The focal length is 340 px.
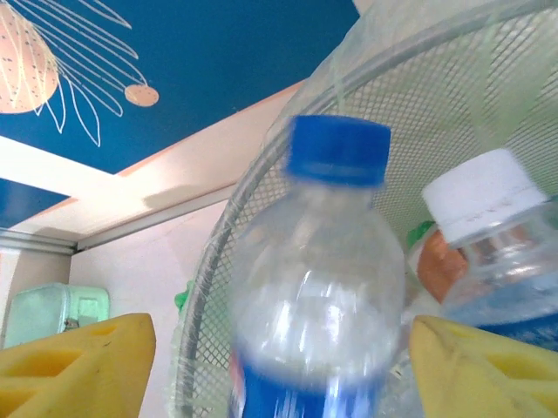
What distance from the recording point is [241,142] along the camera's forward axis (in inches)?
18.33

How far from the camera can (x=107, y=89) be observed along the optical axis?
0.350 meters

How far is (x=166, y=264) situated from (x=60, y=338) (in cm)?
55.2

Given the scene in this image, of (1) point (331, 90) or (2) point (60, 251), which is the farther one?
(2) point (60, 251)

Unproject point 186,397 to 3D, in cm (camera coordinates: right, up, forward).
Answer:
(-3.9, -8.0, 14.4)

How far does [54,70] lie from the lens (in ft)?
1.046

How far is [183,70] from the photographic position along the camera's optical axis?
33.2 cm

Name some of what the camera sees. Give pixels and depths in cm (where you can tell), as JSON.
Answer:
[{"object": "blue-capped bottle", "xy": [314, 288]}, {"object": "white-capped bottle", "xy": [484, 209]}, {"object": "pale green box", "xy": [52, 313], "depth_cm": 60.0}]

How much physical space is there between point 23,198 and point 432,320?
689mm

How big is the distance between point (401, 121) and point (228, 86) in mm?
249

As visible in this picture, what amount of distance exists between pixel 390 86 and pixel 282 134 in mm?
48

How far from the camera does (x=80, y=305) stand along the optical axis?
61.2cm

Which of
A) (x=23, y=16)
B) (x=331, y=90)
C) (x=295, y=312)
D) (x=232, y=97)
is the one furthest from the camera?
(x=232, y=97)

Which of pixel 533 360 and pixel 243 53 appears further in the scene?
pixel 243 53

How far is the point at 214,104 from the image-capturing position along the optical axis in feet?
1.259

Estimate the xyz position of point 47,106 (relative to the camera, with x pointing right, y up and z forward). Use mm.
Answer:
(-249, 111, 367)

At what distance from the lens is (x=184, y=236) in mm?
593

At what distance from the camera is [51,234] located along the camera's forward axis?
771mm
